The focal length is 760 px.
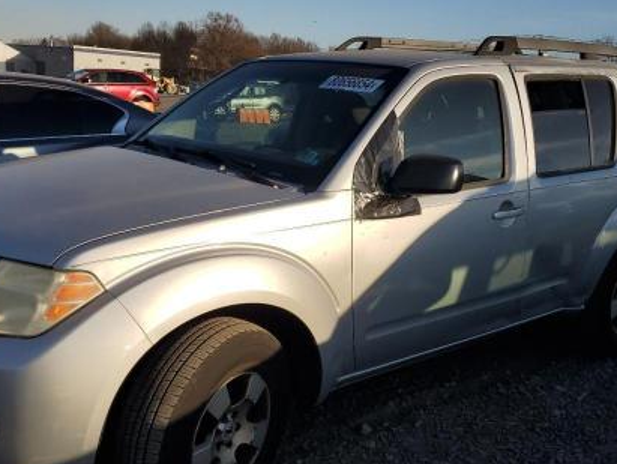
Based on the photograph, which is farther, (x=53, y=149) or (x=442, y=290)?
(x=53, y=149)

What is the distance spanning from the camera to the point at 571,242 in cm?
415

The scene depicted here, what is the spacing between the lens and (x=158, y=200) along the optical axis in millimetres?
2855

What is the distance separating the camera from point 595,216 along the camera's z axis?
4.26m

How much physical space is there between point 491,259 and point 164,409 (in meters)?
1.89

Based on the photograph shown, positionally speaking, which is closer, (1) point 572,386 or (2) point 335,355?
(2) point 335,355

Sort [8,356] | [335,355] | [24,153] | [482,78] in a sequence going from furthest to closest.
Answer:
[24,153] > [482,78] > [335,355] > [8,356]

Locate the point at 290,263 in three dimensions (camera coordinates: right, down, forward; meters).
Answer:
(-0.07, 0.12, 2.88)

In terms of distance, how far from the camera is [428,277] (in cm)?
341

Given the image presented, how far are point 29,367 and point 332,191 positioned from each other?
1.35m

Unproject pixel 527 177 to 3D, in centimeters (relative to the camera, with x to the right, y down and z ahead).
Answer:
(111, -27, 384)

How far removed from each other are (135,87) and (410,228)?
30.1 meters

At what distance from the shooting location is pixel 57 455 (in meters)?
2.38

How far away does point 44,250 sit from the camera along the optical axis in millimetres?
2435

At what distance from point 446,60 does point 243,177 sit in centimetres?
119

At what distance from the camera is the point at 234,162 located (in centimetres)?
339

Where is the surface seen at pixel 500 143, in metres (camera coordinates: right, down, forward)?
(0.96, -0.44, 3.78)

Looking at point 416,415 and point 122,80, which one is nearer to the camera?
point 416,415

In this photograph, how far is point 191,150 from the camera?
362 cm

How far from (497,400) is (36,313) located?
8.61 ft

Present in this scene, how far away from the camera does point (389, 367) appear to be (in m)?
3.43

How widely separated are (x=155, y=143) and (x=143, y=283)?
154 cm

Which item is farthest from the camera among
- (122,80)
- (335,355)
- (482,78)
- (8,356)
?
(122,80)
